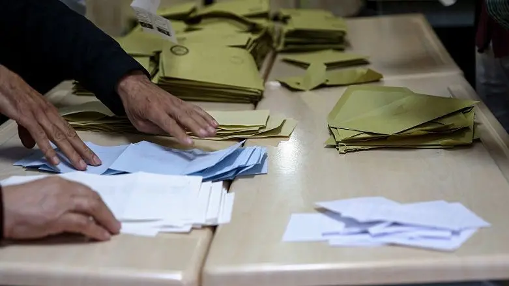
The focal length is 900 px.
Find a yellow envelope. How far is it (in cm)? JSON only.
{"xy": [389, 110], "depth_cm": 145.5}
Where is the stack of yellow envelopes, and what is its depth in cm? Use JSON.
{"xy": [225, 122], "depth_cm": 148.4}
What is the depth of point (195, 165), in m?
1.322
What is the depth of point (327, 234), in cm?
115.2
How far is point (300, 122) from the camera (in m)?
1.509
